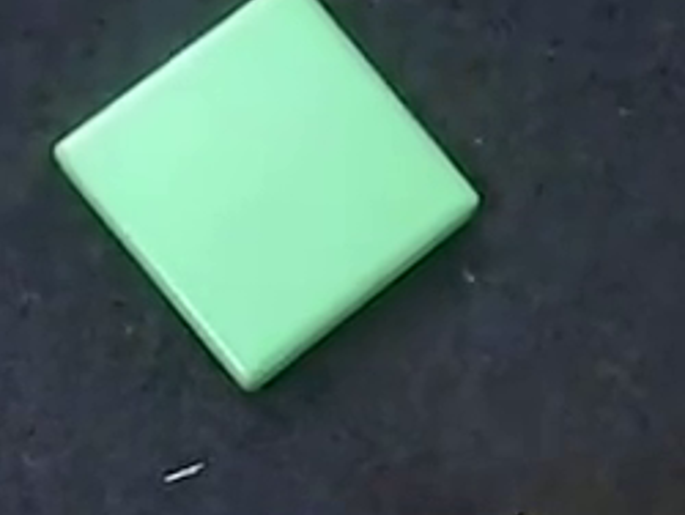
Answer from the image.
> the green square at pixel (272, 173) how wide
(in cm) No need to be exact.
3 centimetres
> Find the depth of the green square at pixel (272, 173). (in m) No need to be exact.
0.14 metres
